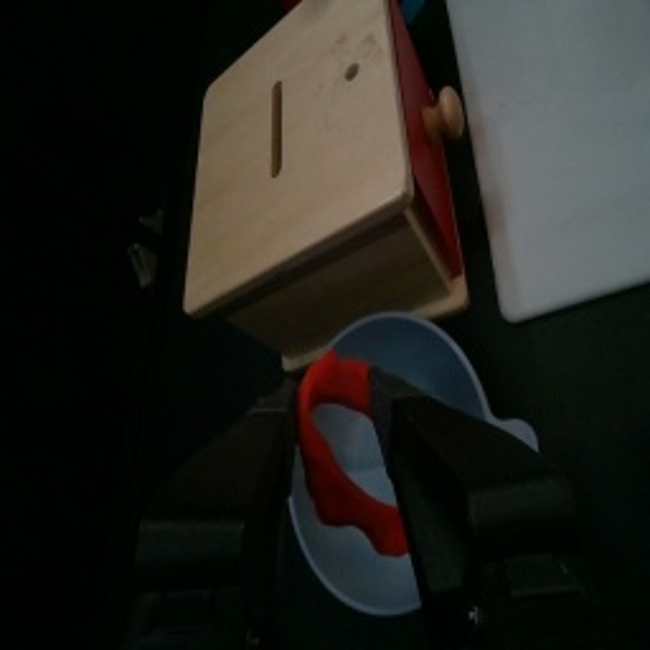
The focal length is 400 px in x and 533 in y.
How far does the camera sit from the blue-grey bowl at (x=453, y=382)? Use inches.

9.3

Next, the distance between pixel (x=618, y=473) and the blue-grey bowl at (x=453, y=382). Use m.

0.091

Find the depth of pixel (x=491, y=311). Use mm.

268

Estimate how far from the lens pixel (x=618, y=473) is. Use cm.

20.8

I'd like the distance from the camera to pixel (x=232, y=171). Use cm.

27.1

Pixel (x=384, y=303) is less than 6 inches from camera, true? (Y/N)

N

